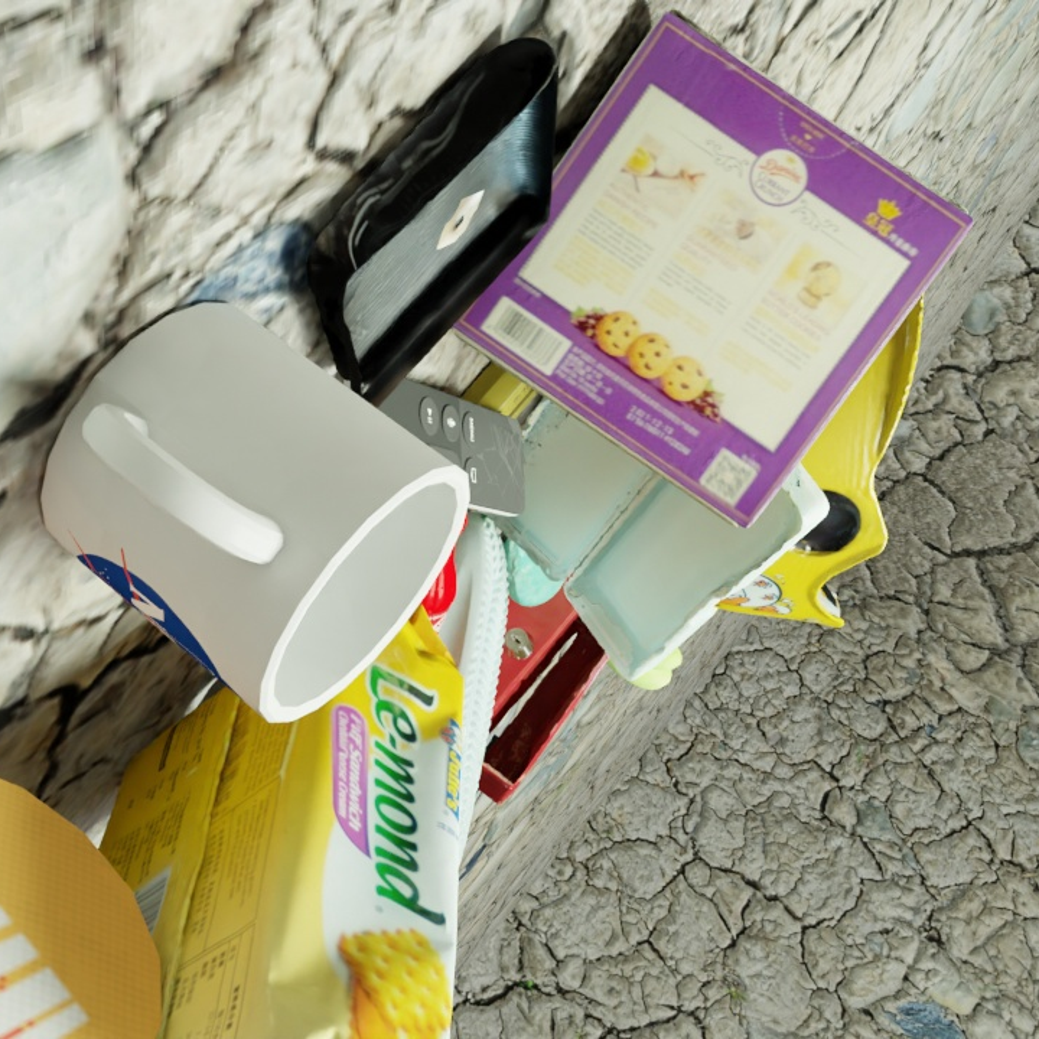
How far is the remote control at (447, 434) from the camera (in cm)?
55.1
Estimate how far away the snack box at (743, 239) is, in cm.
52.3
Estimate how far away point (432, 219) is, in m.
0.441
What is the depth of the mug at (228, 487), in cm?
38.1
